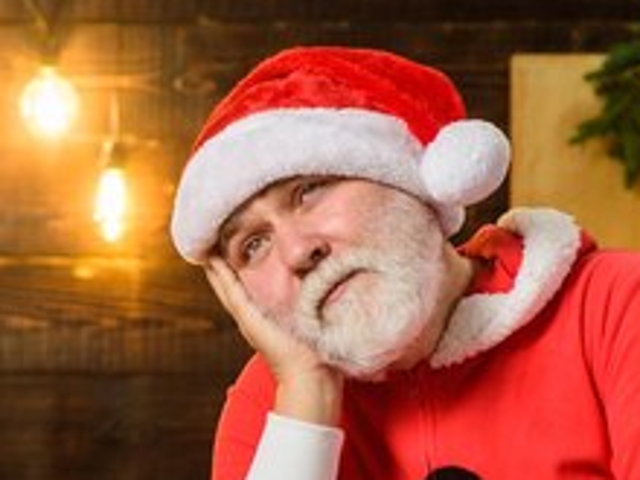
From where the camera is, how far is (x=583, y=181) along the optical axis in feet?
15.8

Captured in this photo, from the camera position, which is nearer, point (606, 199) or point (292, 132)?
point (292, 132)

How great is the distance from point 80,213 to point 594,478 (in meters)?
3.06

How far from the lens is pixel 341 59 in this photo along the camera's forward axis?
1970 millimetres

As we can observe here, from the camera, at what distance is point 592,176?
483 cm

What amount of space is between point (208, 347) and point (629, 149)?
3.54 feet

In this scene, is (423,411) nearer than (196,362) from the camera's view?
Yes

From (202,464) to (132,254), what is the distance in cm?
53

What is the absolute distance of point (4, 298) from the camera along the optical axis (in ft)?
15.6

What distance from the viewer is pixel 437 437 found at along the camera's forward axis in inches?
75.1

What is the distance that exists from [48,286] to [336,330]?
300cm

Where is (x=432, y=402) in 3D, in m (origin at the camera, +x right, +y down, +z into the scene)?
(0.11, 0.16, 1.93)

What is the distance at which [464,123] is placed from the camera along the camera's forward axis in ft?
6.38

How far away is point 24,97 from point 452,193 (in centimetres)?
299

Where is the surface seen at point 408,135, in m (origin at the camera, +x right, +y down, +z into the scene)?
(0.08, -0.10, 1.93)

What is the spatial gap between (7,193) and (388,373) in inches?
117

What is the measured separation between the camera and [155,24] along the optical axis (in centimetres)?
484

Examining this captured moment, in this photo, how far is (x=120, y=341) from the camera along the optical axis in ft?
15.6

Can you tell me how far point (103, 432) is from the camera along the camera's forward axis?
15.6 feet

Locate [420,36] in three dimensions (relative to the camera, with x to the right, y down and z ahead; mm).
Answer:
(237, -485, 4860)

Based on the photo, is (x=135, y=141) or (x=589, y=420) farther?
(x=135, y=141)
